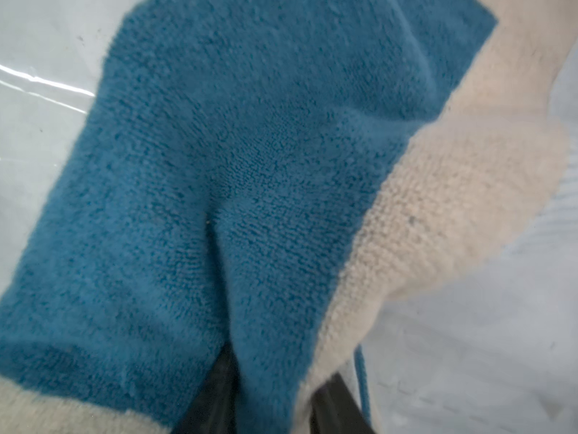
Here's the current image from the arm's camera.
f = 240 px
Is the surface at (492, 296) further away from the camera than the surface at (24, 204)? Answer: Yes
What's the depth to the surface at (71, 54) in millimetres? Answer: 94 millimeters
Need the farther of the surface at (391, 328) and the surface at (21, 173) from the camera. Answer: The surface at (391, 328)
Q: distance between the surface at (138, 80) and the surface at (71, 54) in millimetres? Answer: 49 millimeters
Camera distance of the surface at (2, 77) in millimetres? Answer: 89 millimeters
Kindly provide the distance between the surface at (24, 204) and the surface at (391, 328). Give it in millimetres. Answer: 173 millimeters
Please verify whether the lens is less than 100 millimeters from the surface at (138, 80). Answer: Yes
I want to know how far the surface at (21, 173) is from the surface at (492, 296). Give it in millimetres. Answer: 240 millimeters
